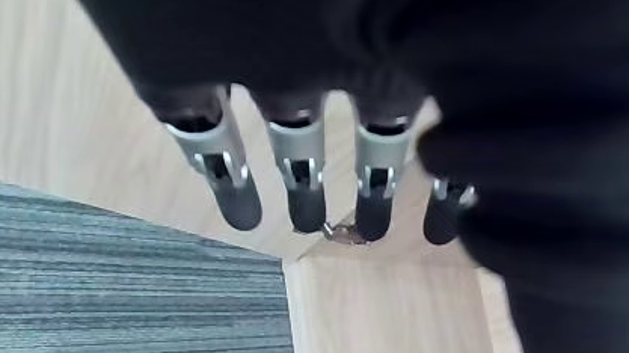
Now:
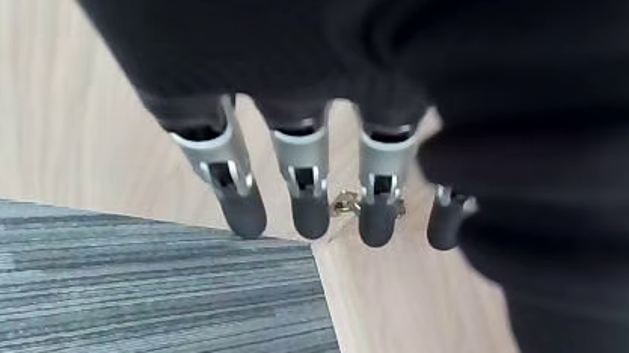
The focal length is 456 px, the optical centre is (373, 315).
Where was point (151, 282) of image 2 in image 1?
[108, 276]
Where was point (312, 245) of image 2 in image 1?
[284, 260]
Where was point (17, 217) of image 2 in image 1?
out of view
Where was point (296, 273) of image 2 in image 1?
[261, 287]
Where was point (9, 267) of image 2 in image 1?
out of view
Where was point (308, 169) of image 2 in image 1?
on the gripper
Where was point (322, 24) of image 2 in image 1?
on the gripper
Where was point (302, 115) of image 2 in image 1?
on the gripper
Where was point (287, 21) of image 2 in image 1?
on the gripper
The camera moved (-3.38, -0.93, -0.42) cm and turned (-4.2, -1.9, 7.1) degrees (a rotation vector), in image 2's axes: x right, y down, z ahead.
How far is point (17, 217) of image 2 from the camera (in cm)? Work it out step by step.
Same point in image 1: out of view, so can't triangulate
Depth by eye ≈ 51.8 cm
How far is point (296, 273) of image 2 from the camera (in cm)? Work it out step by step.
Same point in image 1: (261, 287)
Lens distortion: small
With the camera's turn undone = (261, 287) rotated by (4.2, 1.9, -7.1) degrees = (272, 267)
Parallax in x = 272 - 296 = -24 px
Pixels from centre = 272 - 373 = -101 px
Depth = (focal length × move right - pixels from centre × move ahead) / parallax = (456 × (-3.38) - (-101) × (-0.42)) / (-24) = (-1541.28 - 42.42) / (-24) = -1583.7 / (-24) = 66.0 cm
